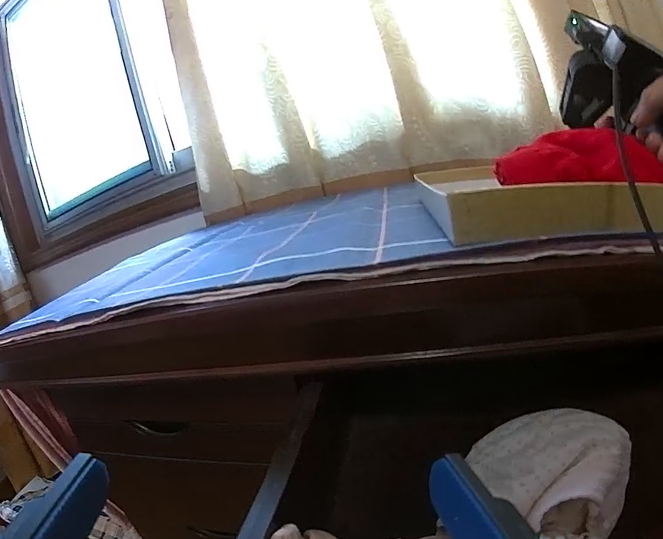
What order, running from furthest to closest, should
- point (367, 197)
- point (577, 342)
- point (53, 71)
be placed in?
point (53, 71), point (367, 197), point (577, 342)

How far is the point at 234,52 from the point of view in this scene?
694 mm

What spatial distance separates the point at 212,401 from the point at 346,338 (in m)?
0.142

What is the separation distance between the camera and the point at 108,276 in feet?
1.542

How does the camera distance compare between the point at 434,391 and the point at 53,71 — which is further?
the point at 53,71

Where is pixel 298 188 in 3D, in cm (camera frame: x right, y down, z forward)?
(-6.4, -16.7, 78.8)

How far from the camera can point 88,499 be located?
0.072m

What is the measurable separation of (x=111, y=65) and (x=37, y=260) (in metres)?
0.682

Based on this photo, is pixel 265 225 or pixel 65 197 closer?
pixel 265 225

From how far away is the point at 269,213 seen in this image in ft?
2.405

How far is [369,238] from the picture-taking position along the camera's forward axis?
0.285m

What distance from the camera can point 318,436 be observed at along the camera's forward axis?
21.5 cm

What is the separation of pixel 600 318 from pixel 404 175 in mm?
597

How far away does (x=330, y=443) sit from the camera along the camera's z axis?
0.240 metres

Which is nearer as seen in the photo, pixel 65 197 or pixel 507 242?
pixel 507 242

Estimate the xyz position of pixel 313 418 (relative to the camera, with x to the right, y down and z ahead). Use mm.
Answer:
(-9, 85, 211)

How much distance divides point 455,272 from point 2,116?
1539mm

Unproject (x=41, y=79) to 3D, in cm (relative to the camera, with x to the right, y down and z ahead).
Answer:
(-90.3, -70.4, 92.8)

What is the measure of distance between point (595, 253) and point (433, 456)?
0.599ft

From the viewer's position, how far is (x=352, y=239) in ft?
0.962

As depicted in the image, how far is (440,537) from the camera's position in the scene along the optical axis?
148mm

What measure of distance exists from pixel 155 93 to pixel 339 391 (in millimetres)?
942

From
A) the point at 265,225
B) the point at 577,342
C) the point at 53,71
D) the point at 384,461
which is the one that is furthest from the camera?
the point at 53,71
